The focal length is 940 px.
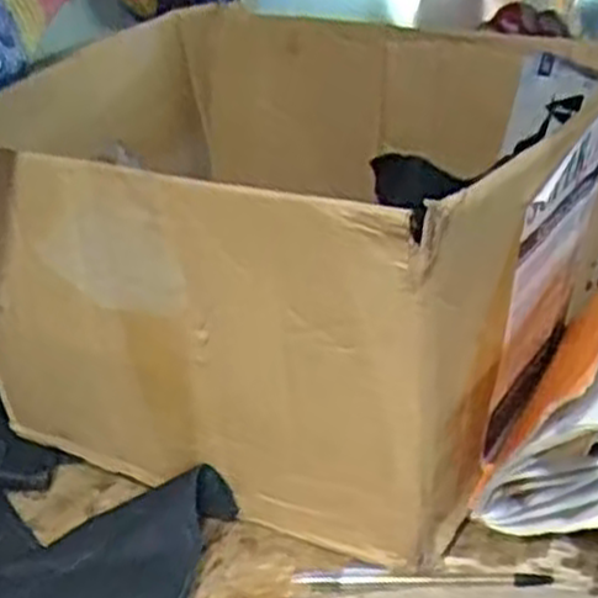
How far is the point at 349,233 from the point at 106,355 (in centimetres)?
21.4

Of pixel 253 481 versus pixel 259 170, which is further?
pixel 259 170

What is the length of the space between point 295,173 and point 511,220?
35.7cm

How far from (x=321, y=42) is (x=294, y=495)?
375 mm

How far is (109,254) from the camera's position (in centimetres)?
55.1

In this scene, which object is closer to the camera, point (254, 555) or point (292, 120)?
point (254, 555)

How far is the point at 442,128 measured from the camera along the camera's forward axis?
763mm

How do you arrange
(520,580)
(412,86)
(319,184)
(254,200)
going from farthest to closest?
(319,184), (412,86), (520,580), (254,200)

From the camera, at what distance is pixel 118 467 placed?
65.8 centimetres

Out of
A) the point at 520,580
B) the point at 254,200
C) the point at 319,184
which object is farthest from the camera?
the point at 319,184

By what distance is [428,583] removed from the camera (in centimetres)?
53.7

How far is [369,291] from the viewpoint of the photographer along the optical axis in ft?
1.535

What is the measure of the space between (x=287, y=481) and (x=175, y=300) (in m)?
0.132

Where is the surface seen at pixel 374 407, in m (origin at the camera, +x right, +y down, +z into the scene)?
(0.040, 0.058, 0.505)

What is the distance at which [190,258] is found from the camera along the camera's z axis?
0.513 meters

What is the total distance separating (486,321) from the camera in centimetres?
53.8

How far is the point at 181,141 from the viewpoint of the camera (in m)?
0.822

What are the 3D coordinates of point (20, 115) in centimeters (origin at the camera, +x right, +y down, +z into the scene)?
(-22.0, -14.4, 75.3)

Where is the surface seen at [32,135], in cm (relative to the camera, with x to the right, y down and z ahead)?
(-21.2, -13.0, 76.1)

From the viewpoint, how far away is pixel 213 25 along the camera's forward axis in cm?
80.2

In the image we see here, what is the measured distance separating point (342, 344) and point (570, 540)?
0.200m

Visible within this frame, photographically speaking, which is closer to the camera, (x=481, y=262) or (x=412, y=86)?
(x=481, y=262)

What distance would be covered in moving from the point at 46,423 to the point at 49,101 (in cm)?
25.8
